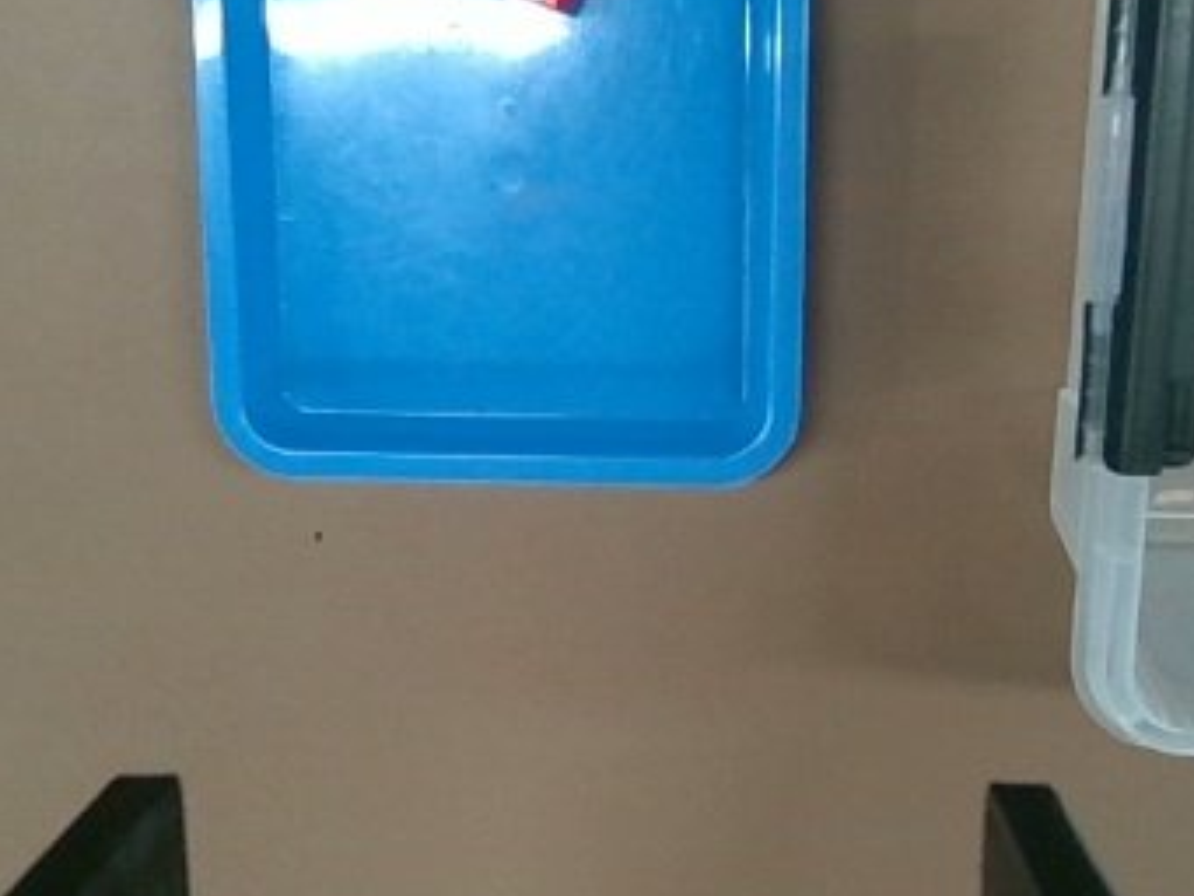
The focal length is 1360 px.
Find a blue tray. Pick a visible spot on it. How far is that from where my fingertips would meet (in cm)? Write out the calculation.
Where the fingertips would meet: pixel (584, 863), depth ≈ 16.4 cm
Blue tray: pixel (505, 229), depth ≈ 61.8 cm
Forward = object depth − fingertip depth = 61.8 − 16.4 = 45.4 cm
Right of the fingertips ≈ -6.4 cm
Down from the fingertips ≈ -11.8 cm
Straight-line distance = √(forward² + right² + down²) = √(45.4² + (-6.4)² + (-11.8)²) = 47.3 cm
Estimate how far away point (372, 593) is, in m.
0.651
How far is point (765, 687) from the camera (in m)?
0.651
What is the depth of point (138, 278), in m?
0.630
